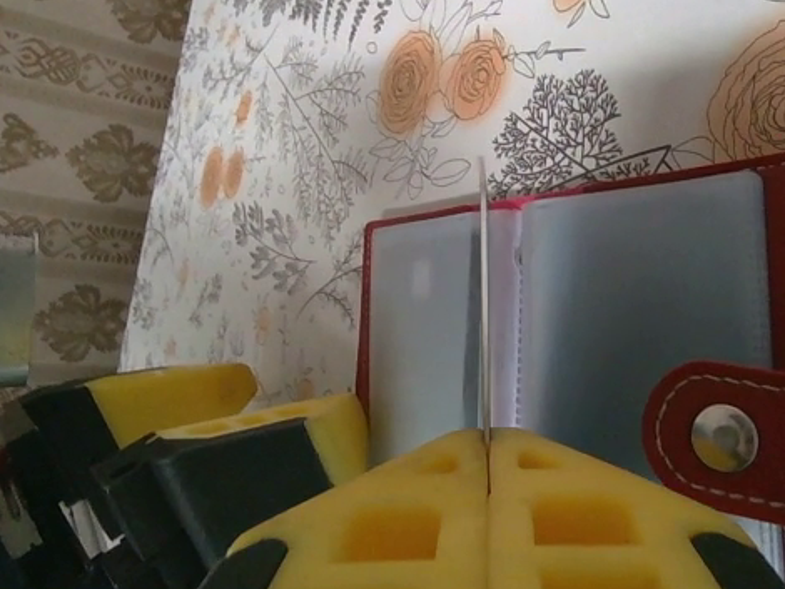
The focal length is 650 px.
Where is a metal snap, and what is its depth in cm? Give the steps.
Pixel: (725, 439)
Endpoints: (724, 404), (724, 471)
Size in pixels = 471 - 404 = 67 px
True size: about 1.0 cm
Distance from the camera = focal length * true size / size in pixels = 650 * 1.0 / 67 = 9.7 cm
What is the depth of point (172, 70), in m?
0.582
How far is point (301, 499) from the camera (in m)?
0.169
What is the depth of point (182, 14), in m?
0.581
